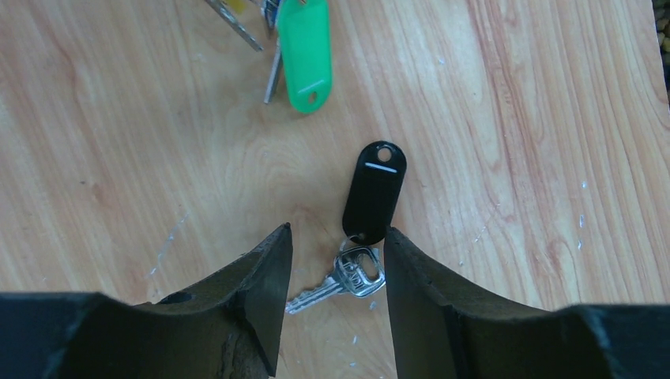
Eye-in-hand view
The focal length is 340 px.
Operator: Forward distance along the gripper's pointing direction, fingertips to the green key seen at x=303, y=23?
[A] 1.2 centimeters
[B] 4.6 centimeters
[C] 9.0 centimeters
[D] 2.4 centimeters
Robot: B
Operator: Are you pointing at the green key seen at x=303, y=23 closely enough that the miss is under 3.6 centimeters?
[A] No
[B] Yes
Robot: A
Operator: fingertips—the bare silver key seen at x=348, y=280 distance?
[A] 6.1 centimeters
[B] 0.7 centimeters
[C] 1.5 centimeters
[D] 3.0 centimeters
Robot: D
